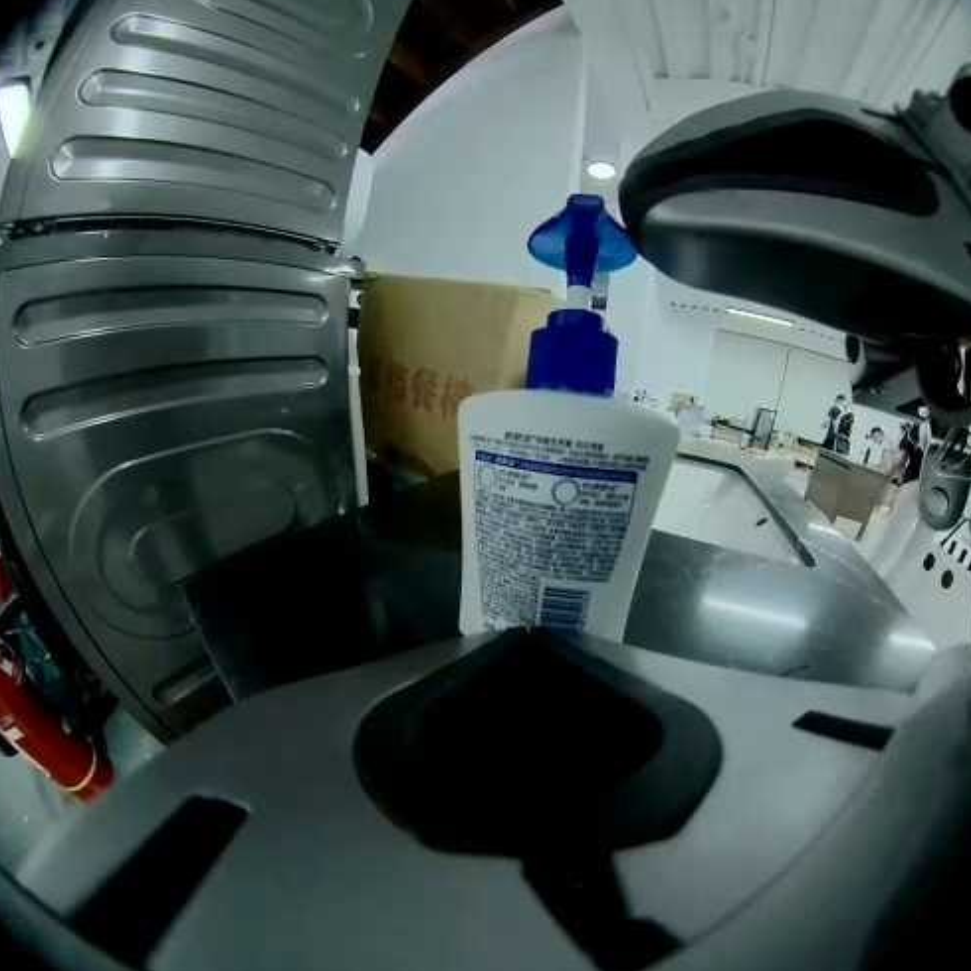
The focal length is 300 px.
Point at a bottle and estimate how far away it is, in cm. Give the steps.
Location: (565, 470)
Edges: (461, 411), (670, 419)
Size in the image = sqrt((670 - 461)**2 + (419 - 411)**2) = 209 px
Real size ~ 6.8 cm
Distance = focal length * real size / size in the image = 300 * 6.8 / 209 = 9.8 cm
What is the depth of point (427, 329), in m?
0.56
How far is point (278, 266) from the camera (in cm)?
28.4
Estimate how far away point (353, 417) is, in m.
0.48
